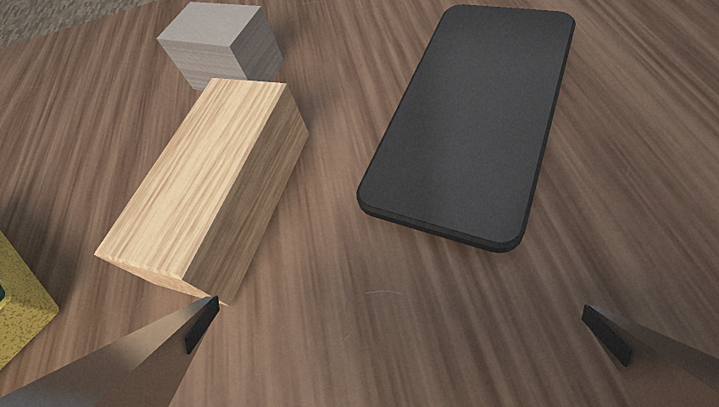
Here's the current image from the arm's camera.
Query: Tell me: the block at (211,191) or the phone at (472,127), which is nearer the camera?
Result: Should be the block.
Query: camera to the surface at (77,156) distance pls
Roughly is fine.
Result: Roughly 0.24 m from the viewpoint.
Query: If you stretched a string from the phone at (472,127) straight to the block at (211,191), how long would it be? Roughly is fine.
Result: The distance is about 0.13 m.
